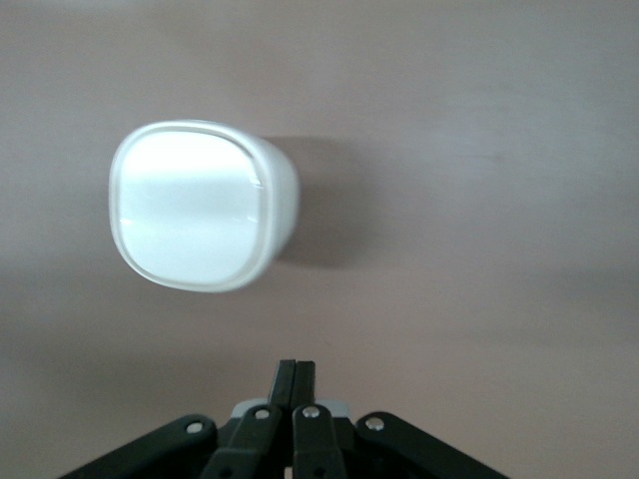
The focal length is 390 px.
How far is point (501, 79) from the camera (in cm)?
36.6
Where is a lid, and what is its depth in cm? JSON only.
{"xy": [187, 200], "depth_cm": 27.8}
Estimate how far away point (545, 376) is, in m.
0.41
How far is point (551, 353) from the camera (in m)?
0.41
